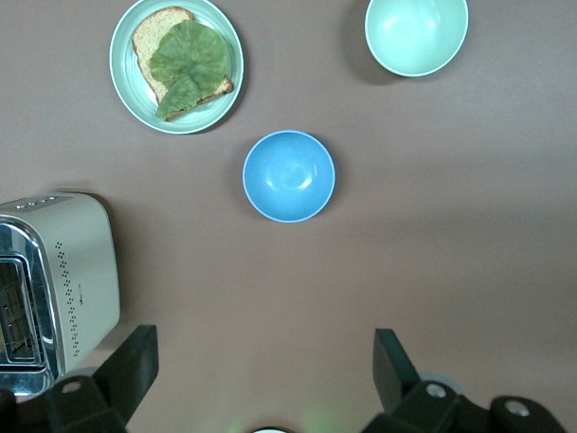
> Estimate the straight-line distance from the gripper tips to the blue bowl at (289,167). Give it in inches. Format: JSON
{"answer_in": 16.7}
